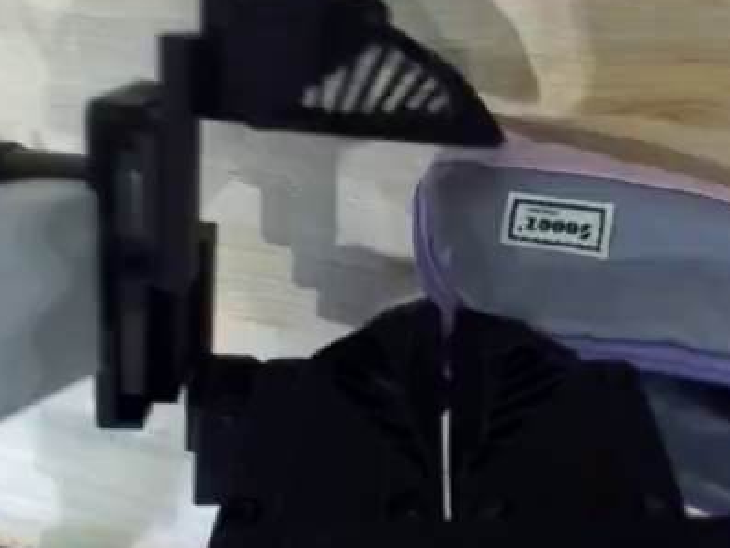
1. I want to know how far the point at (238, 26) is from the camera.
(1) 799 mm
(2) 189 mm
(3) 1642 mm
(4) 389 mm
(2)
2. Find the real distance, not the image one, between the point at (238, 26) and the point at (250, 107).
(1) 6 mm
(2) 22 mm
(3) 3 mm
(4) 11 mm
(2)
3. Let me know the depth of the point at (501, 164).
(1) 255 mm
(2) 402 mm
(1)
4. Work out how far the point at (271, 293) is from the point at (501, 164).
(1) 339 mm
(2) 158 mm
(2)
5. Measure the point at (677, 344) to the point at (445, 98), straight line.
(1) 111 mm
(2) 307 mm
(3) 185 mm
(1)
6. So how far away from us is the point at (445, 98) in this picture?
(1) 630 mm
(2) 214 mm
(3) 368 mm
(2)
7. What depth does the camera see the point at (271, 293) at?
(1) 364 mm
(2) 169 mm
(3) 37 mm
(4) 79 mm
(1)
